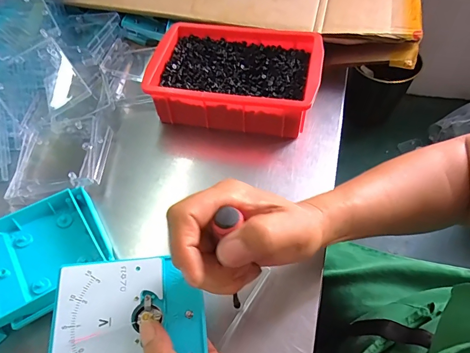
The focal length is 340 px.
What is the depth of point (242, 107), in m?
0.41
